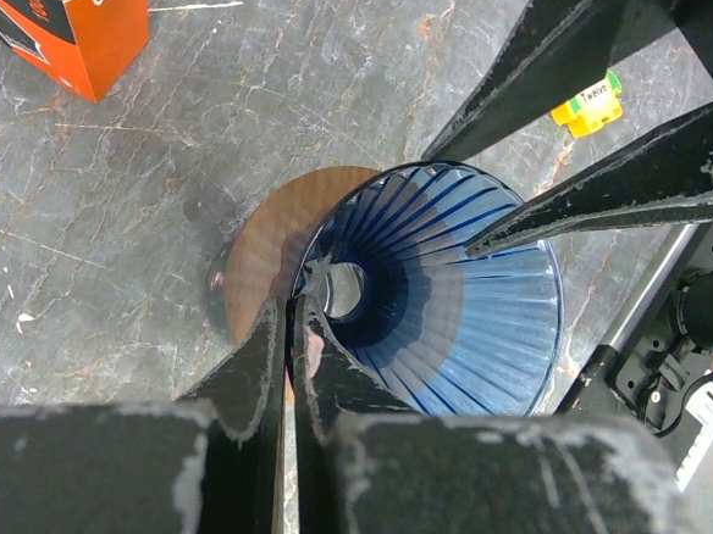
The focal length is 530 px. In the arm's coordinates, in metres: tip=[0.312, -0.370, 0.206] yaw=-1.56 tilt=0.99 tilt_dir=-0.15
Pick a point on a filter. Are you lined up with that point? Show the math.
Filter: at (446, 320)
Where the gripper would land if lowered straight down: (222, 300)
Error right in the picture ≈ 0.068 m
Error up in the picture ≈ -0.006 m
Picture right, in the arm's axes = (cos(yaw), sin(yaw)) = (cos(-1.56), sin(-1.56)) = (0.011, -1.000)
Picture up, in the arm's axes = (-sin(yaw), cos(yaw)) = (1.000, 0.011)
Move = error right * picture right + error up * picture up = 0.068 * (0.011, -1.000) + (-0.006) * (1.000, 0.011) = (-0.005, -0.068) m
New position = tip + move = (0.312, -0.370) + (-0.005, -0.068) = (0.307, -0.438) m
Length of the move = sqrt((-0.005)^2 + (-0.068)^2) = 0.068 m
Lined up (within 0.02 m)? 0.068 >= 0.02, so no
